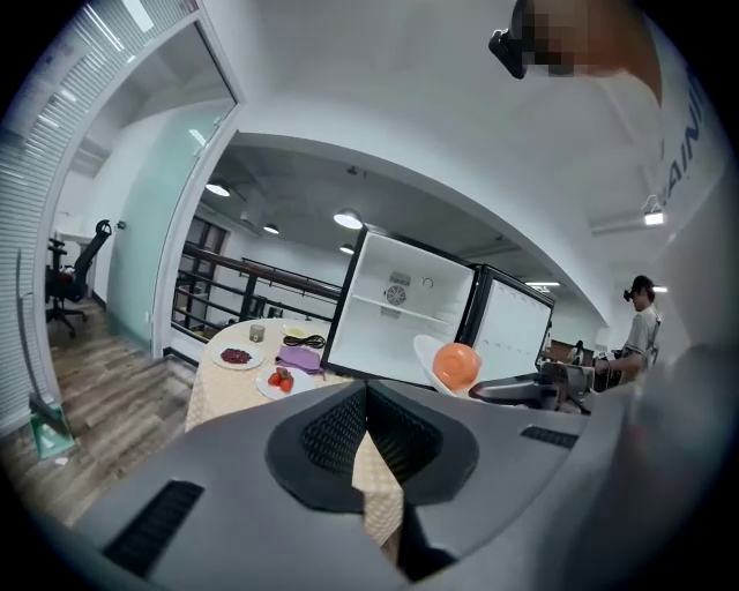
Q1. Is distance camera to the spot at pixel (489, 211) smaller than 2800 millimeters?
A1. yes

Q2. How far is the spot at pixel (471, 321) to the spot at pixel (253, 395), in millimeters? Reply in plain English.
A2. Somewhere around 587 millimeters.

Q3. Estimate how far the spot at pixel (409, 166) lies from the spot at pixel (389, 316) in the physical scene. [millimeters] Reply in plain English.
A3. Close to 1280 millimeters.

